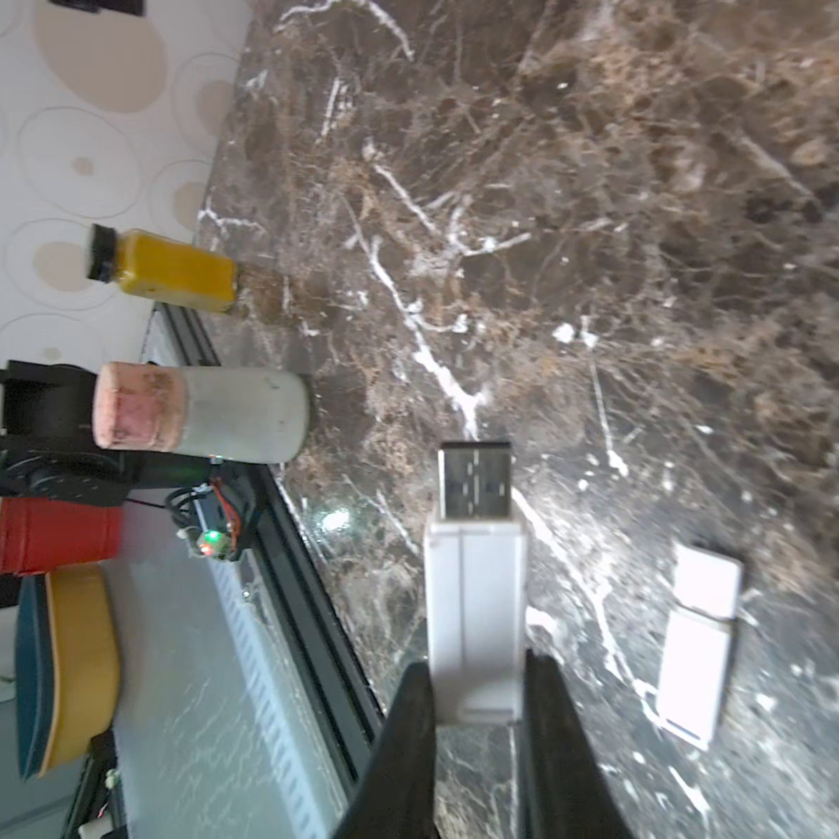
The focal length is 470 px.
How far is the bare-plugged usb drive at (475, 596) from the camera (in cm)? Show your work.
Actual size ≈ 5.0 cm
Edge pixels: (475, 442), (475, 723)
Size in the image = 723 - 442 = 281 px
Depth = focal length × actual size / size in the image = 470 × 5.0 / 281 = 8.4 cm
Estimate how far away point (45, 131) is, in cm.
47.3
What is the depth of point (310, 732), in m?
0.30
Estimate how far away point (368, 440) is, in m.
0.29
